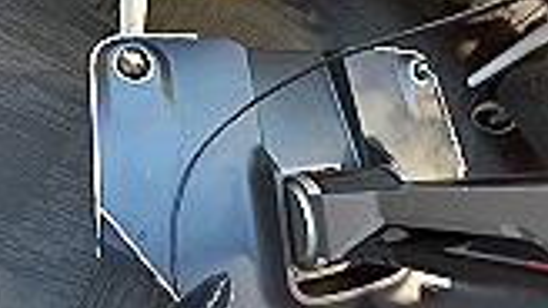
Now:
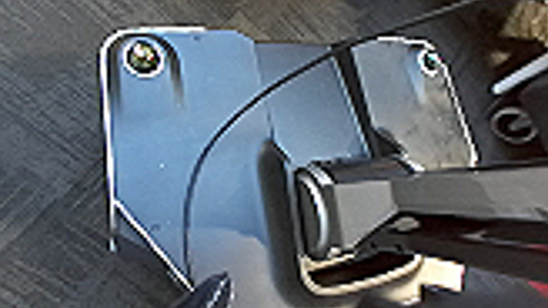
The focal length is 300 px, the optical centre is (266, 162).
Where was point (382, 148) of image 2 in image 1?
[372, 158]
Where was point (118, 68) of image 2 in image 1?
moved
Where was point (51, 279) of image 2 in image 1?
out of view
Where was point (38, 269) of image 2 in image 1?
out of view
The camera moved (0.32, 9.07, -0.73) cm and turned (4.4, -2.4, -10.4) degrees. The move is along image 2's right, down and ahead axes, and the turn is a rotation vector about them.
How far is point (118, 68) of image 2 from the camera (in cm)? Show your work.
Match in image 1: it moved, so can't triangulate
Depth by eye ≈ 38.9 cm
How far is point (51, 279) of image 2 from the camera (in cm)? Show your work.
Match in image 1: out of view, so can't triangulate
Depth by eye ≈ 57.6 cm
